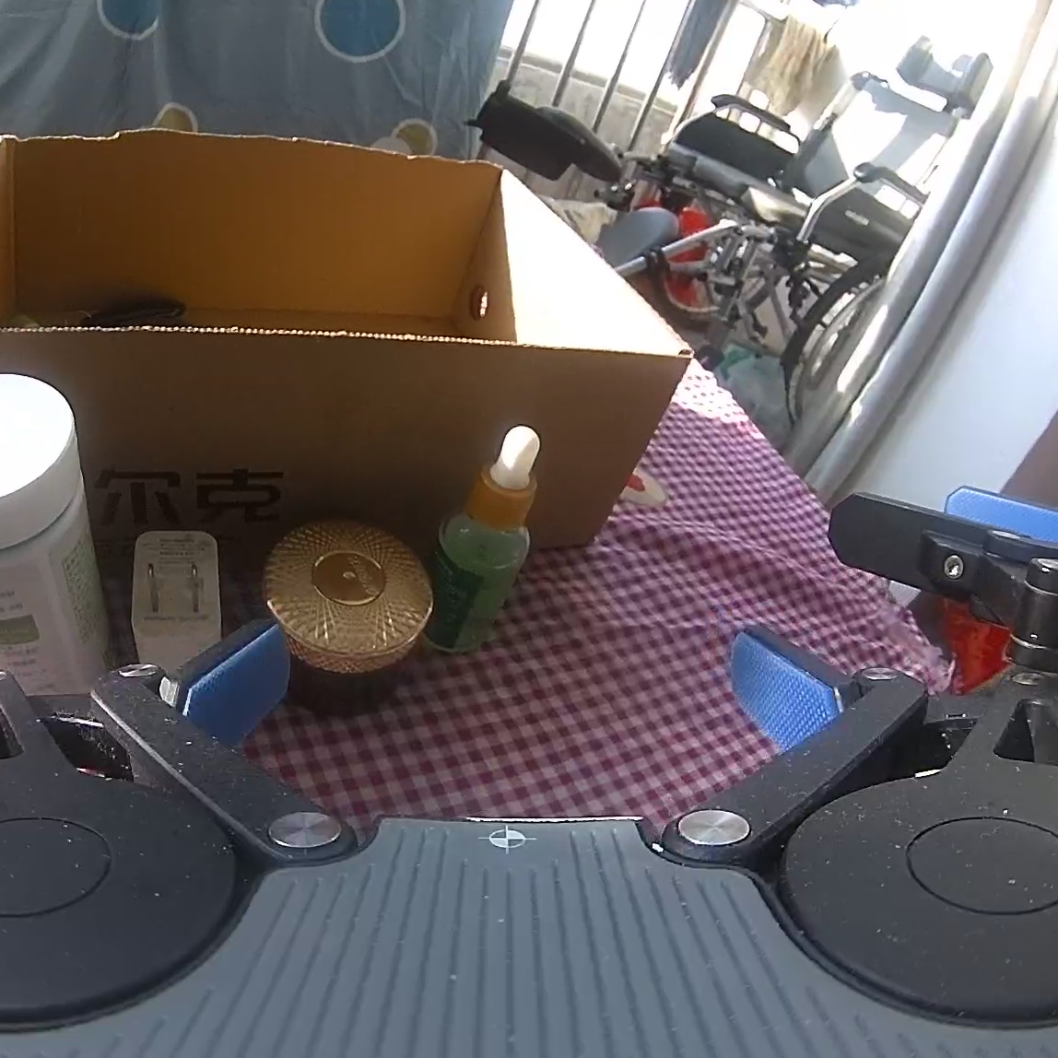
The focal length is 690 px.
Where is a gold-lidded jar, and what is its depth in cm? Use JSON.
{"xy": [347, 597], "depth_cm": 20.2}
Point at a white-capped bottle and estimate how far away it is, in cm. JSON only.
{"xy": [1, 524], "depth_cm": 12.0}
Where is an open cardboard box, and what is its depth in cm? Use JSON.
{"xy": [268, 412], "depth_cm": 19.9}
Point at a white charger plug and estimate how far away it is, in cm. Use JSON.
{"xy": [178, 584], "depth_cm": 18.1}
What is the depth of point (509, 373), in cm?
22.3
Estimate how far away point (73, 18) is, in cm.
96.9
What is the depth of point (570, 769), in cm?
22.4
